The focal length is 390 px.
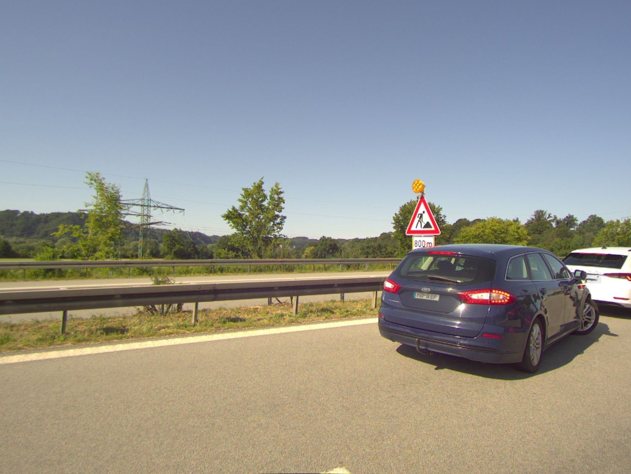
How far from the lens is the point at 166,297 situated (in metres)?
6.15

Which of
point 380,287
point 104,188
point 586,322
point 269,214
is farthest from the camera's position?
point 269,214

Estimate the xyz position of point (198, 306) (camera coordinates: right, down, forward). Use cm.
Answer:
(-302, 172, 994)

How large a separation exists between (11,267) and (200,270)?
346 inches

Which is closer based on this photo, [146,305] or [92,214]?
[146,305]

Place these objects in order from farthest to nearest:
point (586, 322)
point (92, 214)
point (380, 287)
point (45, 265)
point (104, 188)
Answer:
point (104, 188) → point (92, 214) → point (45, 265) → point (586, 322) → point (380, 287)

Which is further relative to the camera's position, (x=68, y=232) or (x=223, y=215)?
(x=223, y=215)

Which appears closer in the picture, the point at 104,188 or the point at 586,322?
the point at 586,322

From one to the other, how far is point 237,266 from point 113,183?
846 centimetres

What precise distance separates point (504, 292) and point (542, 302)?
985mm

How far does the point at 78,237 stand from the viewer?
21435 millimetres

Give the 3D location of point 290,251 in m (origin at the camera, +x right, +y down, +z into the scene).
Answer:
(-1.62, 0.88, 25.09)

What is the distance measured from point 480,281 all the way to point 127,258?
56.3ft

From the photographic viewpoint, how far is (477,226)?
46.7 meters

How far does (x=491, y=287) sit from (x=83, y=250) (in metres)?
23.1

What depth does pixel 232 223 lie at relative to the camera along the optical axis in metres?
27.0

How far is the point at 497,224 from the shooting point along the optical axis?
45.0m

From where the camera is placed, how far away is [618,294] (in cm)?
809

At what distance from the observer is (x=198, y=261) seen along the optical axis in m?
19.5

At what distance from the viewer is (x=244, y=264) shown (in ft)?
77.9

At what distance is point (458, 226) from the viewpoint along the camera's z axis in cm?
4842

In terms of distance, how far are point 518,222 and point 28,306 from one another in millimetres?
49591

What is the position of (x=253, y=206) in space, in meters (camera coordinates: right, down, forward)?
(-4.40, -2.05, 27.28)
